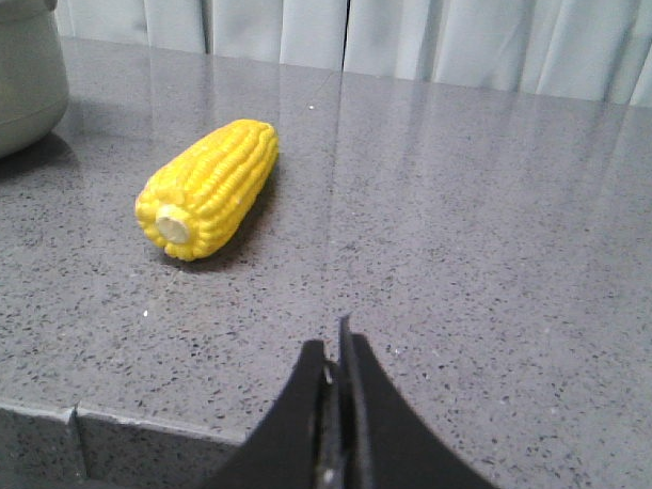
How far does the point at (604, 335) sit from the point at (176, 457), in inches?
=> 8.0 in
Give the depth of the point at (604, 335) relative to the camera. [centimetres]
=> 25.8 cm
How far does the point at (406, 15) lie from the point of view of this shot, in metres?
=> 0.689 m
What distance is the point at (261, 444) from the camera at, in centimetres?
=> 7.5 cm
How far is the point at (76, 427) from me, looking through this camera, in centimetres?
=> 19.3 cm
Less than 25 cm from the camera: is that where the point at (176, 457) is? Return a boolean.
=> True
